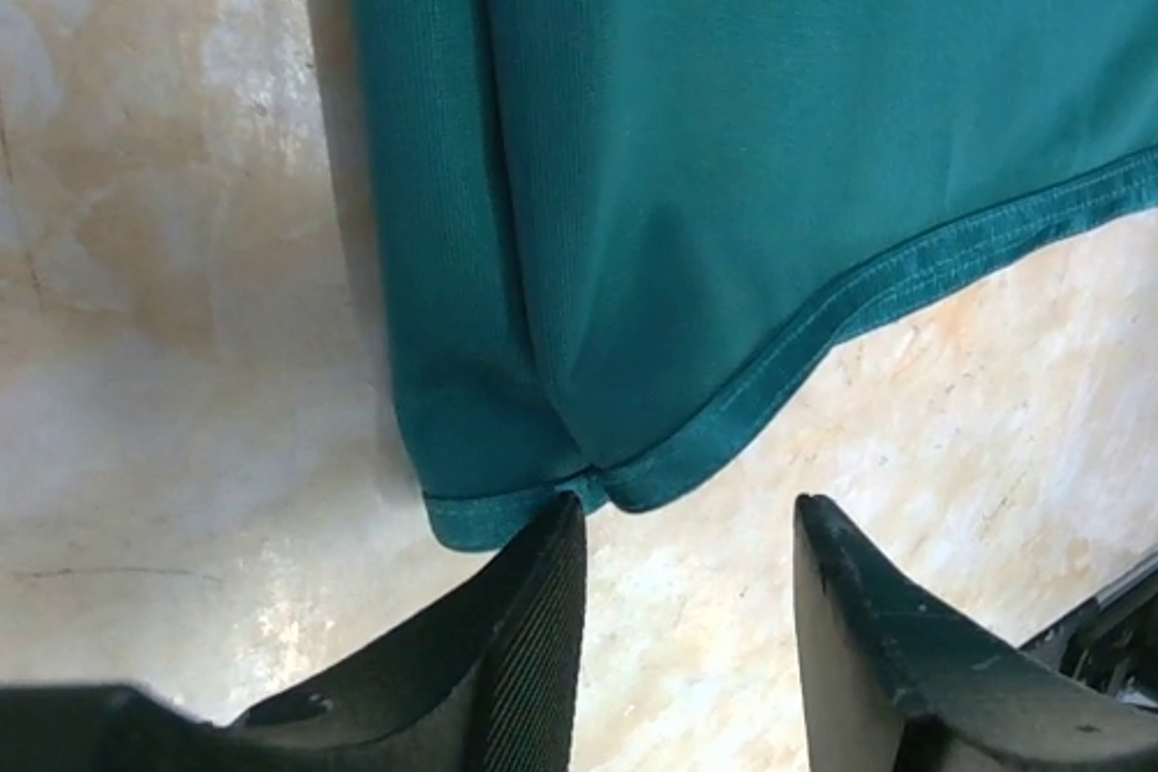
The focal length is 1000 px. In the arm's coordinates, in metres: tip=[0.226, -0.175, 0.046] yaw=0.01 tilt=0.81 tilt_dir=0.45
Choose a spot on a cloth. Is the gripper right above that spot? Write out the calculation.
Cloth: pixel (780, 72)
Spot straight below the gripper: (611, 466)
Error right in the picture ≈ 0.048 m
Error up in the picture ≈ 0.052 m
Picture right, in the arm's axes = (cos(yaw), sin(yaw)) = (cos(0.01), sin(0.01)) = (1.000, 0.010)
Picture up, in the arm's axes = (-sin(yaw), cos(yaw)) = (-0.010, 1.000)
Move = error right × picture right + error up × picture up = 0.048 × (1.000, 0.010) + 0.052 × (-0.010, 1.000) = (0.047, 0.052) m
Goal = tip + move = (0.226, -0.175) + (0.047, 0.052) = (0.273, -0.123) m
Length of the move = √(0.047² + 0.052²) = 0.070 m
Lined up (within 0.02 m)? 0.070 ≥ 0.02, so no
